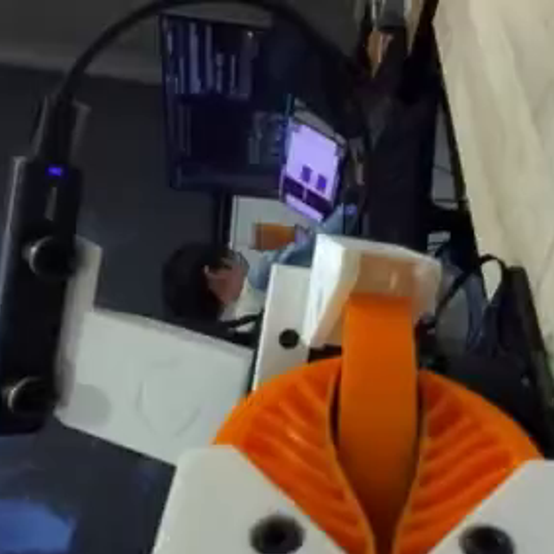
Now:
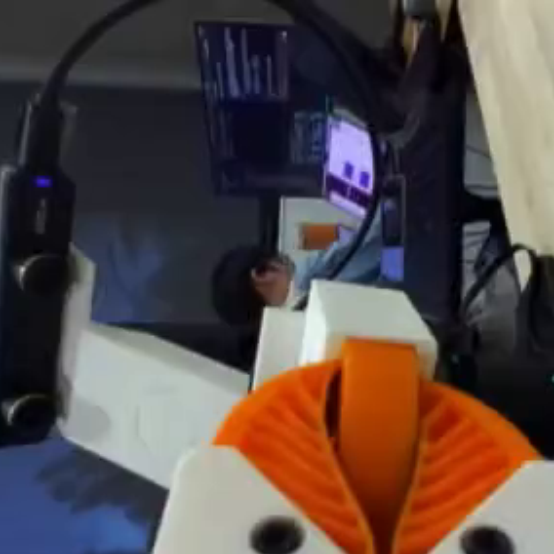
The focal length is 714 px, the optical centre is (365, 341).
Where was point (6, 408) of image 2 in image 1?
[7, 392]
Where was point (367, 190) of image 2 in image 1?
[324, 194]
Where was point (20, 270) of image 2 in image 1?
[30, 253]
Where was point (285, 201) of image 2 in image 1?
[238, 201]
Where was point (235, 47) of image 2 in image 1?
[199, 43]
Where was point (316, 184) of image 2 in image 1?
[273, 185]
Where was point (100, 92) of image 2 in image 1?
[52, 77]
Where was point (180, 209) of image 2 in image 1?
[130, 201]
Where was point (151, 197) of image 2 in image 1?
[100, 188]
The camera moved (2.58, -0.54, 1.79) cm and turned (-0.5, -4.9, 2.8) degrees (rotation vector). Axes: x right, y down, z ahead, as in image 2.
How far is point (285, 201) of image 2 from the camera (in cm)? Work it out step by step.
Match in image 1: (238, 201)
Lens distortion: small
Without the rotation = (238, 201) rotated by (0.5, 4.9, -2.8) degrees = (293, 201)
Disparity in x = 293 − 285 = 8 px, too small to triangulate
Depth by eye ≈ 213.8 cm
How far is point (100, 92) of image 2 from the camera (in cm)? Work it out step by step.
Match in image 1: (52, 77)
Lens distortion: small
Without the rotation = (52, 77) rotated by (0.5, 4.9, -2.8) degrees = (109, 93)
Disparity in x = 109 − 100 = 9 px, too small to triangulate
Depth by eye ≈ 273.4 cm
